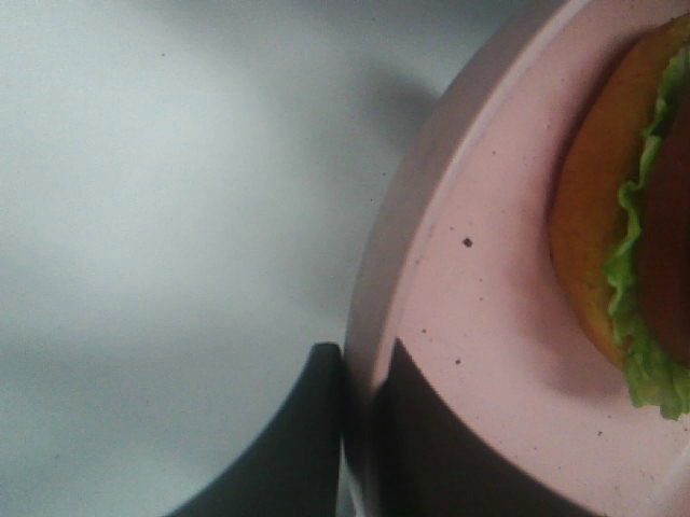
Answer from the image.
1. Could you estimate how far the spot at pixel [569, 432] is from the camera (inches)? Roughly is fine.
6 inches
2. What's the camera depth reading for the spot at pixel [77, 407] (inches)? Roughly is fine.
7 inches
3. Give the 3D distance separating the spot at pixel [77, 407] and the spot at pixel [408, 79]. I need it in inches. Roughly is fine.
7 inches
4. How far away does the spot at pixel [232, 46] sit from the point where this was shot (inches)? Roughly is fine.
7 inches
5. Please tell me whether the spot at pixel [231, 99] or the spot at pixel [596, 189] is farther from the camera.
the spot at pixel [231, 99]
